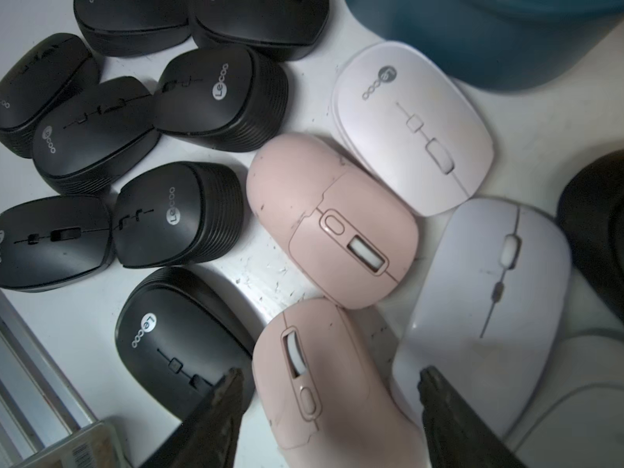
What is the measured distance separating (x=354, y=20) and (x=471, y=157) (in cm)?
11.6

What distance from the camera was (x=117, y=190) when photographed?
20.9cm

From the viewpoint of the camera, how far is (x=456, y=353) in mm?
114

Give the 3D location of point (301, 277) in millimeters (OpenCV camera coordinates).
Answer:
(-6, 25, 163)

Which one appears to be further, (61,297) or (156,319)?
(61,297)

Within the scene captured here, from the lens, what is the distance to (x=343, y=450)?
0.347 ft

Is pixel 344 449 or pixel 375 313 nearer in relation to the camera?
pixel 344 449

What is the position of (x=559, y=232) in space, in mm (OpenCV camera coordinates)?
(115, -1, 113)

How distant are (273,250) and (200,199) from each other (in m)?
0.051

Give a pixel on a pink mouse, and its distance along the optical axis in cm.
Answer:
(316, 385), 11.5 cm

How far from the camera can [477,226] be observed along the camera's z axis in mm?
119

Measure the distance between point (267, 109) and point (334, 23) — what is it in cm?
7.6

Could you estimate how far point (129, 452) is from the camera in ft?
0.610

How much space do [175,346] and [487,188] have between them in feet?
0.618

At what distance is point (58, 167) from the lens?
0.188 metres

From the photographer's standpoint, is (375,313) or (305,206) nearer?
(305,206)

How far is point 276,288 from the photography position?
0.547 ft

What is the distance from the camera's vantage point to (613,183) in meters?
0.101
